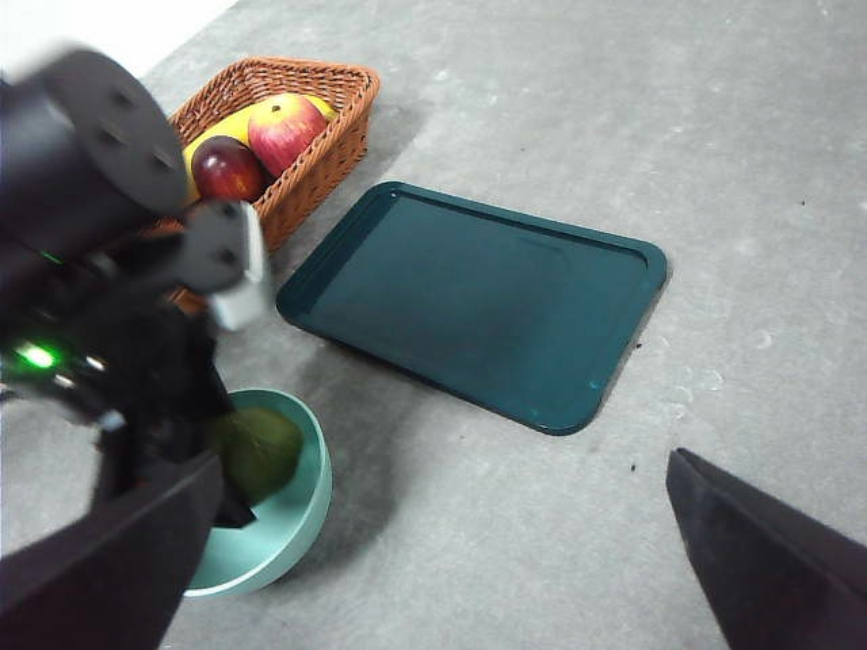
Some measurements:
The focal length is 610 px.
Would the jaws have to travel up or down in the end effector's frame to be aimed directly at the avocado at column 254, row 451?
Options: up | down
down
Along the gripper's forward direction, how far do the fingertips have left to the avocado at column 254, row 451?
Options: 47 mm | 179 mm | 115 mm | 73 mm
179 mm
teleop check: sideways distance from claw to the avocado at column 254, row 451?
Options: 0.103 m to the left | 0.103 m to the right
0.103 m to the left
